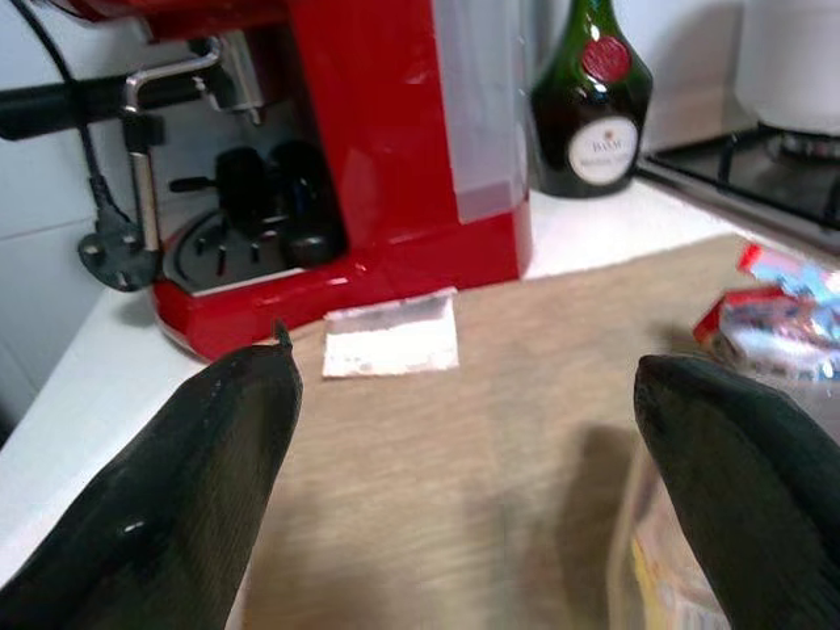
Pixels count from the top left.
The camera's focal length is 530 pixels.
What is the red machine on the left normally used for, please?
It is normally used for making espresso coffee.
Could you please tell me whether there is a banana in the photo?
No, there is no banana in view.
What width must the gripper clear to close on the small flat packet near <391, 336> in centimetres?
7.4
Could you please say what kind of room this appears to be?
A kitchen
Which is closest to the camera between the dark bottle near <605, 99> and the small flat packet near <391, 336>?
small flat packet
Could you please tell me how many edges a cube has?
Twelve edges
